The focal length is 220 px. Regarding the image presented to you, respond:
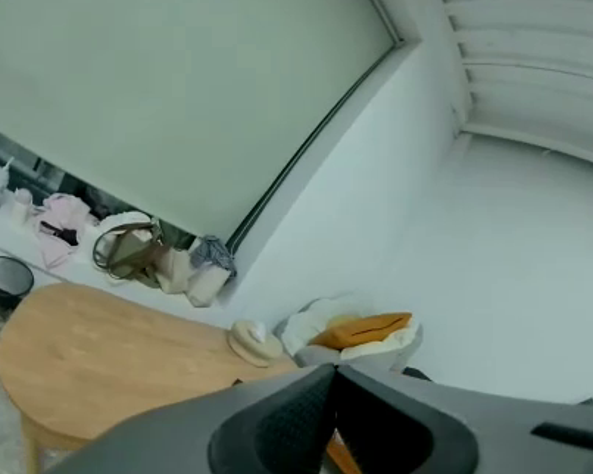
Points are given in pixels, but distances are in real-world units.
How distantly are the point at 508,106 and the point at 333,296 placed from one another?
2.205 m

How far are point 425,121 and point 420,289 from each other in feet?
4.176

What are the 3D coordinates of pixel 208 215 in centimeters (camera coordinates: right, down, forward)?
(-48.8, -12.1, 121.4)

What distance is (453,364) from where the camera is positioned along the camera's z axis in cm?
105.4

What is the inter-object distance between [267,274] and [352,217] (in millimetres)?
643

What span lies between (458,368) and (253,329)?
1284mm

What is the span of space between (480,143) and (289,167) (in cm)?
175.7

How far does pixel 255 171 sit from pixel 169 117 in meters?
0.516

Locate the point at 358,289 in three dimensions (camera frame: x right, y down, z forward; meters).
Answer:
(0.484, 0.412, 1.668)

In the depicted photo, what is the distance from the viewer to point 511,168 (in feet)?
4.186

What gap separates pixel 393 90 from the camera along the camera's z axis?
1165 mm

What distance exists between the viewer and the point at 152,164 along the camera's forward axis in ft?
3.167

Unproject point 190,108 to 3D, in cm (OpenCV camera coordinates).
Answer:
(-50.5, -60.4, 94.9)

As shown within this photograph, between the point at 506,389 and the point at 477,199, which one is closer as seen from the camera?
the point at 506,389

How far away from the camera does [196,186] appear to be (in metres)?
1.120

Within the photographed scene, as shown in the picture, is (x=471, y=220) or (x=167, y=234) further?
(x=471, y=220)

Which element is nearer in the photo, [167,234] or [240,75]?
[240,75]

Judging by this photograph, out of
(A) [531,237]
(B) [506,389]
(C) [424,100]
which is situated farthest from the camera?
(C) [424,100]

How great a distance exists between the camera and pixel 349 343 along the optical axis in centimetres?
91.8

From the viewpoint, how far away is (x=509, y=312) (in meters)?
0.952

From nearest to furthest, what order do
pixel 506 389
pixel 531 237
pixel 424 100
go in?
pixel 506 389 < pixel 531 237 < pixel 424 100

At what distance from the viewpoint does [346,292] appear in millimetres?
1629

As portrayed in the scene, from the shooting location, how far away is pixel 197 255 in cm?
113.0
